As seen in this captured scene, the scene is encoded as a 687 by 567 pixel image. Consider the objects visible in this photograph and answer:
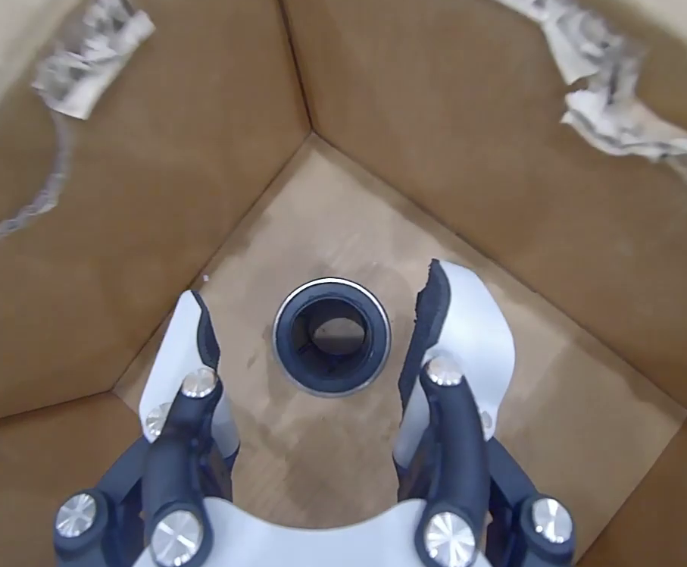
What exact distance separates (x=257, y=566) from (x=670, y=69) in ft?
0.415

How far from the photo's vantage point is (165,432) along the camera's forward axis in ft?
0.241

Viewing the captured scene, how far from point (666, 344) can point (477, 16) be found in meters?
0.166

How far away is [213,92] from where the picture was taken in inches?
5.46

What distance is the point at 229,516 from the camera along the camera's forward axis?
0.059 m

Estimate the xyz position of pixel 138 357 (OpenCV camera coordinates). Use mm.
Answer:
(-135, 48, 226)

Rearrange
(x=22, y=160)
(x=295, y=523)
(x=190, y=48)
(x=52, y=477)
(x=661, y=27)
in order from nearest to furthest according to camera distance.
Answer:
(x=661, y=27), (x=22, y=160), (x=190, y=48), (x=52, y=477), (x=295, y=523)

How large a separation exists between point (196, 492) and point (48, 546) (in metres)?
0.118

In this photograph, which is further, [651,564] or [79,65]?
[651,564]

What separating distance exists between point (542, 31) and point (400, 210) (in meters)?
0.146

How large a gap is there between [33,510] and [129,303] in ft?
0.319

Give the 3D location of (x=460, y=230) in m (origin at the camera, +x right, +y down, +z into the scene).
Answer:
(0.067, -0.031, 0.213)

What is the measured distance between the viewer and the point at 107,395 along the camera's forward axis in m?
0.218

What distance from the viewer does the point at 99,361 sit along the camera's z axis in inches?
7.56

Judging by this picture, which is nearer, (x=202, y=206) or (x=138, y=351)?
(x=202, y=206)

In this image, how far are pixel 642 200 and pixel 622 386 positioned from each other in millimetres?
153

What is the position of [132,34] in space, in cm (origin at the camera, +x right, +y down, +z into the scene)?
(-5.8, -6.8, 9.2)

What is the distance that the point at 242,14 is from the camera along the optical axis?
0.125m

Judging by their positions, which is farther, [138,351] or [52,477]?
[138,351]

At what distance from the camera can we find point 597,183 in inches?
4.36

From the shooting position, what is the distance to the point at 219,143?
0.162 meters

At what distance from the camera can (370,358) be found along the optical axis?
15.1cm

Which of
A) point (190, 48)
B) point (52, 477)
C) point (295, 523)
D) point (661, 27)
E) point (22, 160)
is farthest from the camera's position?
point (295, 523)
